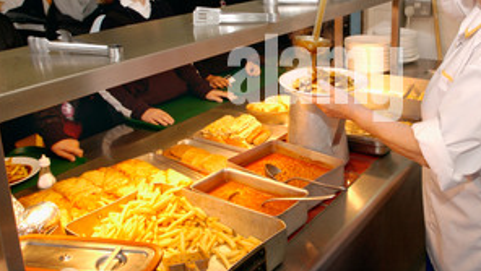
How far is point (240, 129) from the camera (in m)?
2.143
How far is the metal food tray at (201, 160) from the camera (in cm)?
192.8
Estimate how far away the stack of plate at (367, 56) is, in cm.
269.3
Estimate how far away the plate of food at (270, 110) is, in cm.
234.2
